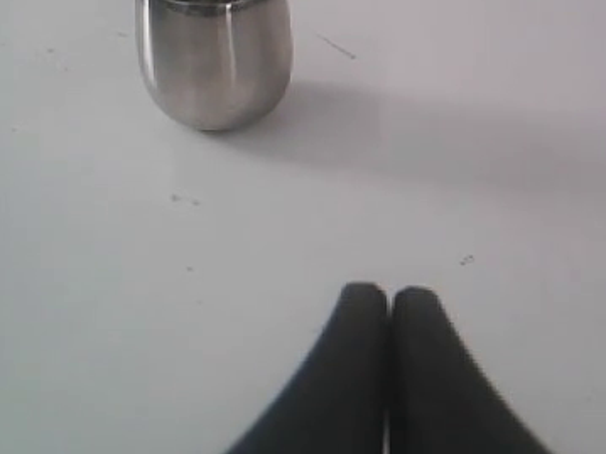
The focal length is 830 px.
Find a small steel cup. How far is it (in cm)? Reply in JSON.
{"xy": [213, 17], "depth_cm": 36.3}
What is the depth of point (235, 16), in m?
0.366
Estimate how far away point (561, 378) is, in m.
0.322
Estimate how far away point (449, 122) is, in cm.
43.6
